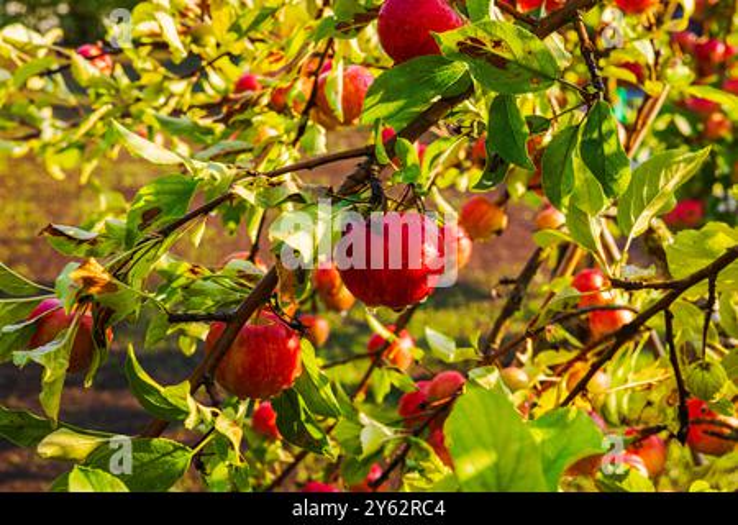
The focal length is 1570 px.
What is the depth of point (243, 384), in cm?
113.7
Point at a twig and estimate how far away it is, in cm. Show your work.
Location: (678, 376)
Endpoints: (668, 309), (684, 442)
Size in the image = sqrt((684 - 668)^2 + (442 - 309)^2) = 134 px
Real size: about 10.1 cm
Depth = focal length * real size / size in the image = 1570 * 10.1 / 134 = 118.3 cm
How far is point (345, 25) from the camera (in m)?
1.139
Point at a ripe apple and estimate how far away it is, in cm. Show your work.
Location: (392, 260)
Endpoints: (341, 278), (443, 240)
Size in the image = sqrt((443 - 341)^2 + (278 - 240)^2) = 109 px
Real size: about 7.2 cm
Depth = focal length * real size / size in the image = 1570 * 7.2 / 109 = 103.7 cm
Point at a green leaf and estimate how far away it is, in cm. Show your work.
Location: (502, 56)
Endpoints: (435, 35), (558, 76)
Size in the image = sqrt((558 - 435)^2 + (76 - 35)^2) = 130 px
Real size: about 7.8 cm
Depth = focal length * real size / size in the image = 1570 * 7.8 / 130 = 94.2 cm
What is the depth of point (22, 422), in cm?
99.7
